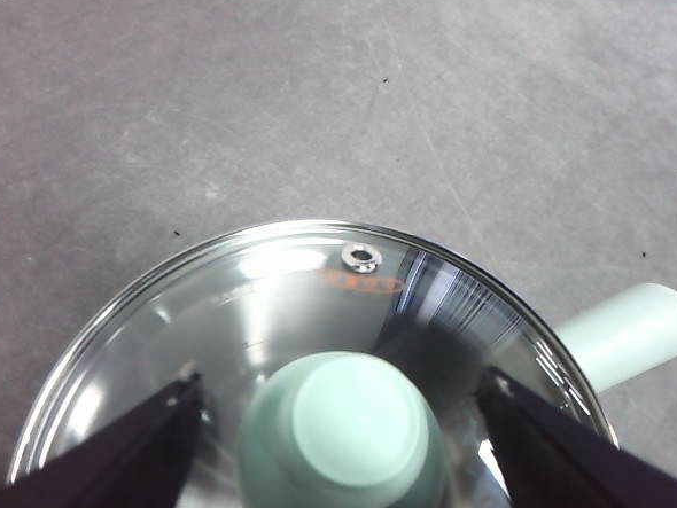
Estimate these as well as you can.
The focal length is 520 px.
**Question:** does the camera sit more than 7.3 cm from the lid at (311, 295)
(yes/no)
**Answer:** Yes.

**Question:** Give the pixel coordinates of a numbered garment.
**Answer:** The camera can't see the numbered garment from here.

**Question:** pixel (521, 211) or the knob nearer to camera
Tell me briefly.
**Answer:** That would be the knob.

